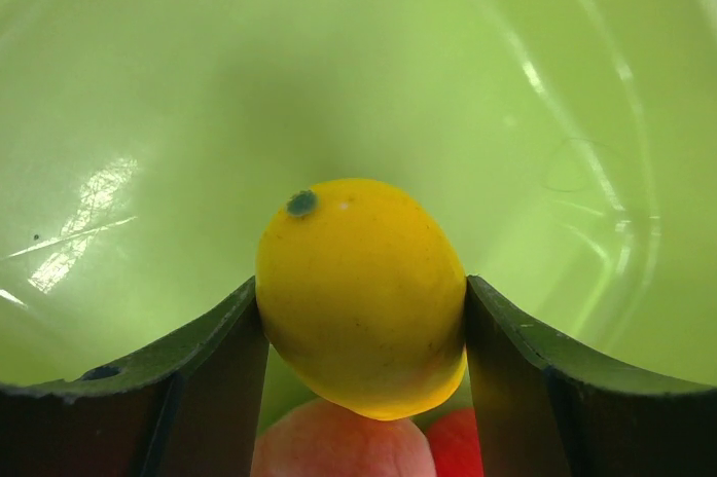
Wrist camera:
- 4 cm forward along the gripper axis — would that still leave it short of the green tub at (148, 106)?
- yes
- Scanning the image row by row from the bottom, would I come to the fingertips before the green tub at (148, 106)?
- Yes.
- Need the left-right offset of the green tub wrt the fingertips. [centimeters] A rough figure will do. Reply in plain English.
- Maybe 8 cm to the left.
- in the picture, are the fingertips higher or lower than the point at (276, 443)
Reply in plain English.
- The fingertips are higher in the picture.
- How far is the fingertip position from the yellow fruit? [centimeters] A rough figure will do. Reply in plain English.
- 4 cm away.
